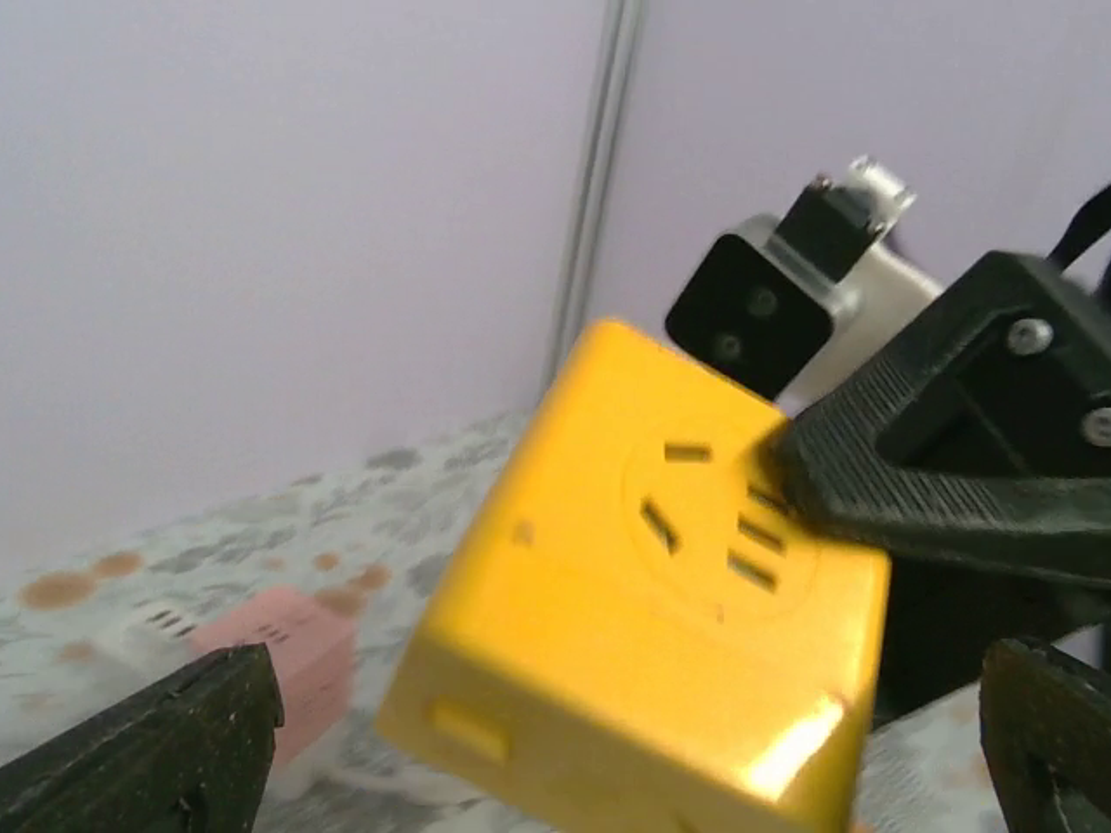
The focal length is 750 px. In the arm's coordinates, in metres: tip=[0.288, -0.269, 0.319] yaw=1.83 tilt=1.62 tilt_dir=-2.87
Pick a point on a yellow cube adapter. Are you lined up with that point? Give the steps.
Yellow cube adapter: pixel (634, 681)
Where the gripper would land if lowered vertically: (623, 686)
Offset right in the picture ≈ 0.000 m
Offset up in the picture ≈ -0.006 m
Picture right, in the arm's axes = (cos(yaw), sin(yaw)) = (cos(1.83), sin(1.83)) = (-0.256, 0.967)
Picture up, in the arm's axes = (-sin(yaw), cos(yaw)) = (-0.967, -0.256)
Move = offset right × picture right + offset up × picture up = 0.000 × (-0.256, 0.967) + (-0.006) × (-0.967, -0.256) = (0.006, 0.002) m
Goal = tip + move = (0.288, -0.269) + (0.006, 0.002) = (0.294, -0.267) m
Length of the move = √(0.006² + 0.002²) = 0.006 m
Lined up (within 0.02 m)? 0.006 < 0.02, so yes
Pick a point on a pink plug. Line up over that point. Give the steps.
Pink plug: pixel (282, 620)
Where the gripper would land if lowered vertically: (623, 686)
Offset right in the picture ≈ -0.138 m
Offset up in the picture ≈ 0.251 m
Picture right, in the arm's axes = (cos(yaw), sin(yaw)) = (cos(1.83), sin(1.83)) = (-0.256, 0.967)
Picture up, in the arm's axes = (-sin(yaw), cos(yaw)) = (-0.967, -0.256)
Move = offset right × picture right + offset up × picture up = -0.138 × (-0.256, 0.967) + 0.251 × (-0.967, -0.256) = (-0.207, -0.198) m
Goal = tip + move = (0.288, -0.269) + (-0.207, -0.198) = (0.081, -0.467) m
Length of the move = √((-0.207)² + (-0.198)²) = 0.286 m
Lined up before the move (within 0.02 m)? 0.286 ≥ 0.02, so no
